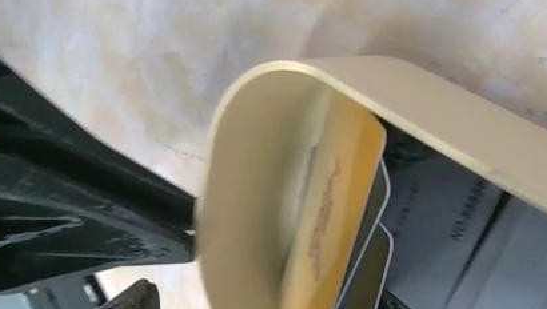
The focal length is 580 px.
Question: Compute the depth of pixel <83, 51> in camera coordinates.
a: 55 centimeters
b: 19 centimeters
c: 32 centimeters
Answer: c: 32 centimeters

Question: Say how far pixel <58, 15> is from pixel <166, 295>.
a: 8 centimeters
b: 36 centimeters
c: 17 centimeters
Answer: c: 17 centimeters

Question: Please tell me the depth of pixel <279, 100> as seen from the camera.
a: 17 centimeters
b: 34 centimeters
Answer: a: 17 centimeters

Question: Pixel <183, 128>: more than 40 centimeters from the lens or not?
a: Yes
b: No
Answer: b: No

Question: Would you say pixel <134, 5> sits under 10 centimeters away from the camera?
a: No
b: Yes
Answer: a: No

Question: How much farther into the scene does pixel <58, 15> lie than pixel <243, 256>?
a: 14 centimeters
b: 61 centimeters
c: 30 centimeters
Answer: a: 14 centimeters

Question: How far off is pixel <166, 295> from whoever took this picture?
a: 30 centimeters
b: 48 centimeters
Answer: a: 30 centimeters

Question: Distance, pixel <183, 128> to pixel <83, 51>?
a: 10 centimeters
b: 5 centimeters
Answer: a: 10 centimeters

